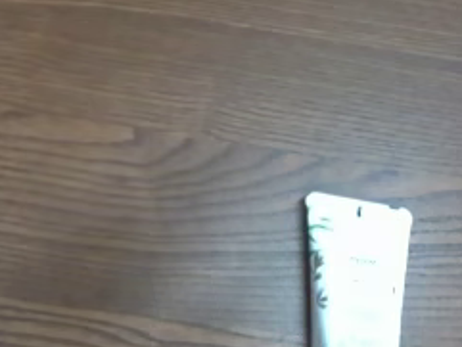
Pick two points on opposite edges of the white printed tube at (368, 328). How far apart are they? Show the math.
Real size: about 5.6 cm
Endpoints: (311, 328), (399, 328)
Size in pixels = 399 - 311 = 88 px
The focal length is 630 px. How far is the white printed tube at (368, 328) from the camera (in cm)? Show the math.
Depth = focal length * real size / size in pixels = 630 * 5.6 / 88 = 40.1 cm
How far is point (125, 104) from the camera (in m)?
0.439
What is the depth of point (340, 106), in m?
0.455
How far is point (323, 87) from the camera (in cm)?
45.8
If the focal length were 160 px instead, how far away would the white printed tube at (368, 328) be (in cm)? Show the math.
Depth = focal length * real size / size in pixels = 160 * 5.6 / 88 = 10.2 cm
